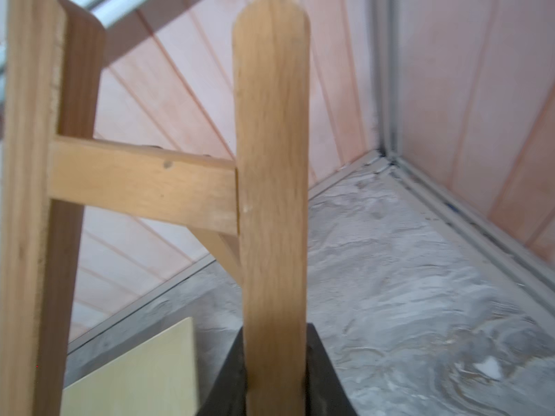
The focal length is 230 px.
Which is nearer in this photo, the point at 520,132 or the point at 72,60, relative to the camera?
the point at 72,60

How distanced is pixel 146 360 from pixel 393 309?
0.378 meters

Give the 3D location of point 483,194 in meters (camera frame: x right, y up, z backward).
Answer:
(0.315, 0.019, -0.353)

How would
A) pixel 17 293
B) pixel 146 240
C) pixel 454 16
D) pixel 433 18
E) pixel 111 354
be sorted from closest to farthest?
pixel 17 293
pixel 454 16
pixel 433 18
pixel 146 240
pixel 111 354

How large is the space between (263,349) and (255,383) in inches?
0.42

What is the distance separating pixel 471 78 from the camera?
0.911ft

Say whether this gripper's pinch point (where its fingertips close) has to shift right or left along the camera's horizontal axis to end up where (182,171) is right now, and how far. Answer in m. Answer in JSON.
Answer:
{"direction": "left", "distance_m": 0.030}

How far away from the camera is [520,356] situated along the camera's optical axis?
0.808 ft

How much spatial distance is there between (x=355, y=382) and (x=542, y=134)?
33.5cm

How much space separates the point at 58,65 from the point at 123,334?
0.556 metres

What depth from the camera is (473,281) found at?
0.298 m

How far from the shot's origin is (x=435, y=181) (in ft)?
1.413

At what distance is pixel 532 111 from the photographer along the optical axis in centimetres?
24.1

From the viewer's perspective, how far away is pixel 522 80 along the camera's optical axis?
0.235 metres

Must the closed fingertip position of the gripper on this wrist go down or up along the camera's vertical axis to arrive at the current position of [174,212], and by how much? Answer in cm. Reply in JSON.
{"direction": "up", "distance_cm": 4.8}

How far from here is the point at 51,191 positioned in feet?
0.277

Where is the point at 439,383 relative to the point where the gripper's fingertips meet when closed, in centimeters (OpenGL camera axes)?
(17.9, -13.2, -16.4)

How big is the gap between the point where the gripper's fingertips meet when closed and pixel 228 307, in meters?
0.354

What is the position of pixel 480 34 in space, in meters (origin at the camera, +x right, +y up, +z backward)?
(0.217, 0.173, -0.244)

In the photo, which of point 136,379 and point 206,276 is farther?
point 206,276

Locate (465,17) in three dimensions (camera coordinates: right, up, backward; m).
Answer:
(0.204, 0.193, -0.248)

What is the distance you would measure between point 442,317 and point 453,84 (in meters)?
0.279

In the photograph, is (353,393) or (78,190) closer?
(78,190)

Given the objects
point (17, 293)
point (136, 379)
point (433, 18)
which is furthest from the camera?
point (136, 379)

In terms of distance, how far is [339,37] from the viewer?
1.120ft

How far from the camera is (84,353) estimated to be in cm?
50.1
